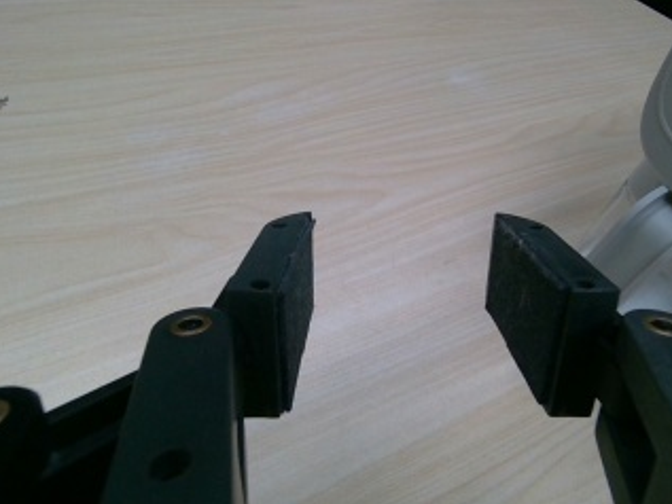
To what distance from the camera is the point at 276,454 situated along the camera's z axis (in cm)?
17.5

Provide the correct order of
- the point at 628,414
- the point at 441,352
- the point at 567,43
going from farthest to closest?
1. the point at 567,43
2. the point at 441,352
3. the point at 628,414

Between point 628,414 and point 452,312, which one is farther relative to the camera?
point 452,312

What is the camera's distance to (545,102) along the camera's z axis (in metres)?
0.367

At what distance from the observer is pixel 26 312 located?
0.670 feet

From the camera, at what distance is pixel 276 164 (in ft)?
0.922

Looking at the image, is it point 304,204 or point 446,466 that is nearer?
point 446,466

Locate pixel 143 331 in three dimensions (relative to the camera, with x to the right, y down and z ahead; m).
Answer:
(-0.082, 0.034, 0.203)

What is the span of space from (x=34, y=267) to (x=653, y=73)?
1.754 ft

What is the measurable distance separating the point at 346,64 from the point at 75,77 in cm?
19.0

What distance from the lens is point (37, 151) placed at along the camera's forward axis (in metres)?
0.267

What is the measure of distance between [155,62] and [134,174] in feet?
0.392

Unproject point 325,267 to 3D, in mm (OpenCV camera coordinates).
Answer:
(-5, 8, 234)

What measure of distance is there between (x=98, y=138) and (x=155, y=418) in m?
0.265

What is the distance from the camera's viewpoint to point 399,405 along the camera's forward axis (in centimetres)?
19.1

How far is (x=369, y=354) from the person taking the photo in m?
0.205

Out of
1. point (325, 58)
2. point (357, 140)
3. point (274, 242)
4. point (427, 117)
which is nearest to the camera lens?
point (274, 242)

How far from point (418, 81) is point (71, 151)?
24.7 centimetres

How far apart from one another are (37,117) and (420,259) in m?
0.240

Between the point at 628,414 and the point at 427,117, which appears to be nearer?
the point at 628,414

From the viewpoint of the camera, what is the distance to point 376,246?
0.247 meters

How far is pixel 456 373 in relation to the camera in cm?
20.3

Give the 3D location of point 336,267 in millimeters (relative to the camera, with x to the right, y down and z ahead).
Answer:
(0, 8, 235)
